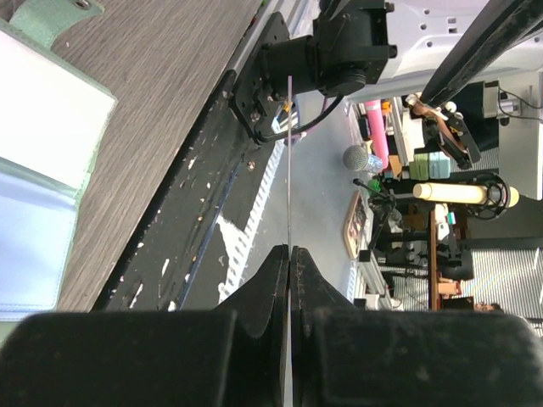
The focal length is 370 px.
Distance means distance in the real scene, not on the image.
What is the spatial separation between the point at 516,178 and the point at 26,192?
3.553 ft

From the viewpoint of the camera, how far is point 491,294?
3.771 metres

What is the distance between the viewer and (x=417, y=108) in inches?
53.11

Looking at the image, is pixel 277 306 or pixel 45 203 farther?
pixel 45 203

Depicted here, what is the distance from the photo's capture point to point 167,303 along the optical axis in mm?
287

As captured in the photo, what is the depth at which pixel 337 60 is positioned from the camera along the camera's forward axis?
0.369 meters

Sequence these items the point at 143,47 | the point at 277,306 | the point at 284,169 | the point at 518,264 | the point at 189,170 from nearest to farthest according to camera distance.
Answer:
the point at 277,306 < the point at 143,47 < the point at 189,170 < the point at 284,169 < the point at 518,264

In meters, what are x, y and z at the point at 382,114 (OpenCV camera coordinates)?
(0.286, -0.228, 0.927)

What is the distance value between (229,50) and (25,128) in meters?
0.249

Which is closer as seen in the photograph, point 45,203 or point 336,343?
point 336,343

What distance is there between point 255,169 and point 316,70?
128 mm

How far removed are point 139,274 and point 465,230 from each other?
4703 millimetres

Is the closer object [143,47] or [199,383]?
[199,383]

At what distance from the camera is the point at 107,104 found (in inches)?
9.00

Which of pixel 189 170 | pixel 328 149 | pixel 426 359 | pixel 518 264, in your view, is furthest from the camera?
pixel 518 264

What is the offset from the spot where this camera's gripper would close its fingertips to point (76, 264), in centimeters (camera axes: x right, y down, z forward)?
(-12.3, 1.8, 7.7)

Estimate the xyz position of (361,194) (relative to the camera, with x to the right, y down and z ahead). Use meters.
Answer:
(0.197, -0.019, 0.792)

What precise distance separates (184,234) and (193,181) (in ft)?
0.158

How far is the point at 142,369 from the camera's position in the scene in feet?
0.102

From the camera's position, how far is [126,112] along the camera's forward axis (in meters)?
0.267

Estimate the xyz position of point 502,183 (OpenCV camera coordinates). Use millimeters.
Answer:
(444, -38, 674)

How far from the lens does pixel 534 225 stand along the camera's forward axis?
157.39 inches

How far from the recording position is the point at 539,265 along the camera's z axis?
3.763 metres

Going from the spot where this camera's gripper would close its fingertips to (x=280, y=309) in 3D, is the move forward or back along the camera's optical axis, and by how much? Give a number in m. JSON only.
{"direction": "back", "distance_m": 0.069}

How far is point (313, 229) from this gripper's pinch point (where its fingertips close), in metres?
0.417

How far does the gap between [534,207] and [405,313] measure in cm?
509.2

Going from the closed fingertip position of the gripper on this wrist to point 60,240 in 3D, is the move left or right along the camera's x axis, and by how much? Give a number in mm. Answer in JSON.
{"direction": "left", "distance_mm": 123}
